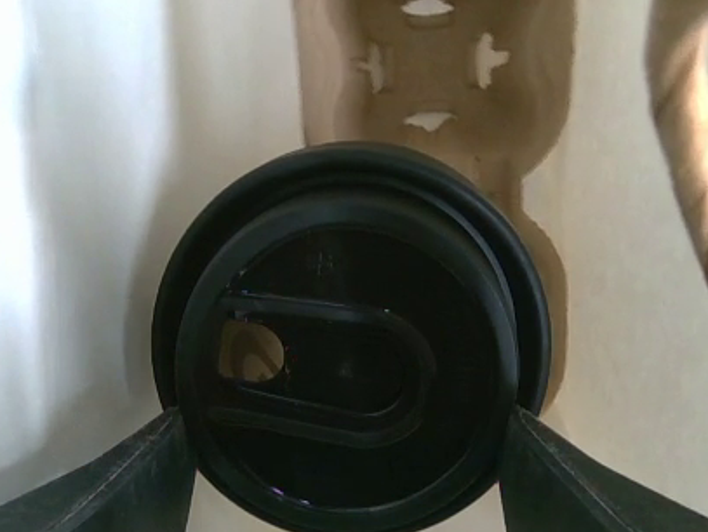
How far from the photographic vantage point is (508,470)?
0.13m

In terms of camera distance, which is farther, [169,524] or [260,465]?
[260,465]

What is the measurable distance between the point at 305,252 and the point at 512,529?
0.07 metres

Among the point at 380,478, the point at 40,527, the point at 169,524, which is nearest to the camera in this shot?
the point at 40,527

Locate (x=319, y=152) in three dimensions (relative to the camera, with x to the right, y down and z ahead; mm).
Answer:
(-7, -22, 137)

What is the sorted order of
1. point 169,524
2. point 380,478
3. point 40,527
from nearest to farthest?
point 40,527, point 169,524, point 380,478

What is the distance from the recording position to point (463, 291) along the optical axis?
132 mm

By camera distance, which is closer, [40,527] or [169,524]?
[40,527]

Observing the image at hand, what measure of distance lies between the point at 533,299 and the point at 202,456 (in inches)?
2.96

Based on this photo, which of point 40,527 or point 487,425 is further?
point 487,425

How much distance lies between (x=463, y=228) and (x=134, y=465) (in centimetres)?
7.4

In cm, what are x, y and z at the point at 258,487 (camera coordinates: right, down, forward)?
(-2.0, 4.7, 14.0)

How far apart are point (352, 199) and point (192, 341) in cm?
4.2

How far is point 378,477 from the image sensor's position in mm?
140

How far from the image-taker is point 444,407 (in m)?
0.14

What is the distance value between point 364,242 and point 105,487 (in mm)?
65

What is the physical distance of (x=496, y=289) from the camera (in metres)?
0.13

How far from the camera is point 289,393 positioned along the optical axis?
13.8 cm

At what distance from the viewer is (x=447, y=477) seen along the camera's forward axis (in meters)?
0.14

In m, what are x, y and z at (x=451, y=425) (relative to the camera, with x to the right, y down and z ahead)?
(0.020, 0.032, 0.136)

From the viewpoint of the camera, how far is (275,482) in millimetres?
141

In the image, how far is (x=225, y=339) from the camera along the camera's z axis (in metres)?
0.14
